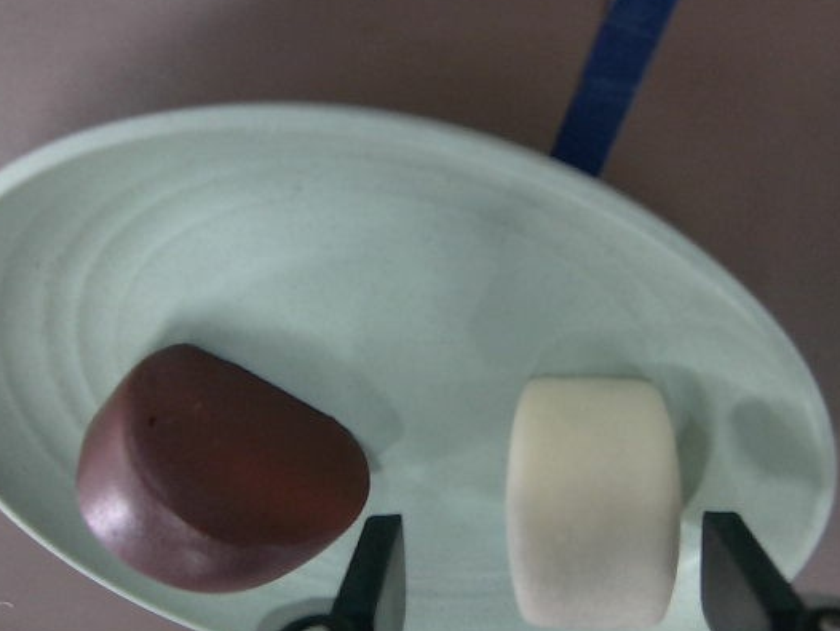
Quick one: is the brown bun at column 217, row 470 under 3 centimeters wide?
No.

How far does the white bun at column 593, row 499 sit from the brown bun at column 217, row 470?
7.8 centimeters.

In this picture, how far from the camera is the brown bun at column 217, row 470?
15.6 centimeters.

